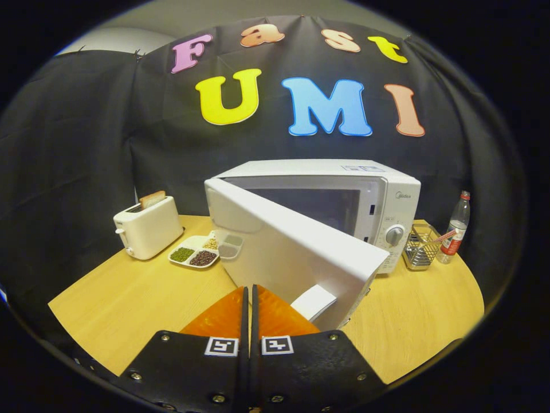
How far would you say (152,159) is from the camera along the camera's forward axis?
2.568 feet

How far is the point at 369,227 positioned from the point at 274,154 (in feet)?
1.794

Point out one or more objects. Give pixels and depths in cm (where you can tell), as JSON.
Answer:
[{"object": "wooden table", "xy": [132, 298], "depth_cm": 28.9}, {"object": "plastic bottle", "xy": [457, 224]}]

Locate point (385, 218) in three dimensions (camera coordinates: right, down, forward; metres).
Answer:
(0.195, 0.021, 0.290)

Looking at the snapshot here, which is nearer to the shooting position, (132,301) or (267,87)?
(132,301)

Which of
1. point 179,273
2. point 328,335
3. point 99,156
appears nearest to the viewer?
point 328,335

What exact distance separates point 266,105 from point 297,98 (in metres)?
0.131

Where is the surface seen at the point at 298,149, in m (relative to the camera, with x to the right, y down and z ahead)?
(0.099, -0.266, 0.732)

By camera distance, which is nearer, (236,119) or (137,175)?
(236,119)

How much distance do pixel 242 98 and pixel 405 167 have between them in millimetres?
767

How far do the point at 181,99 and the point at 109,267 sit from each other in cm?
88.0

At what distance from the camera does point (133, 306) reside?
265 millimetres

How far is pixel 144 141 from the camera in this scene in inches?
29.45

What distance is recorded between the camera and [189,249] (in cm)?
51.4

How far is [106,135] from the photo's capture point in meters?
0.568

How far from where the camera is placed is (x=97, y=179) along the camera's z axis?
1.882 feet

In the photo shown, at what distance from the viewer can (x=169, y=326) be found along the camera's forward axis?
0.237 meters

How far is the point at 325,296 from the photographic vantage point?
117 mm
